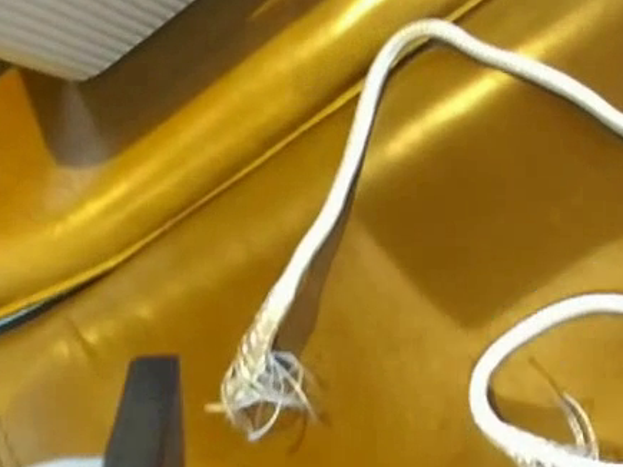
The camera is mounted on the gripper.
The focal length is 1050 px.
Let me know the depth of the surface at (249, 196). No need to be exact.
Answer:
447mm
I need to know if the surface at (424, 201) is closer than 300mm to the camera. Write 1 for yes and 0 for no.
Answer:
0
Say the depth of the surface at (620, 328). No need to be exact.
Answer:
392mm
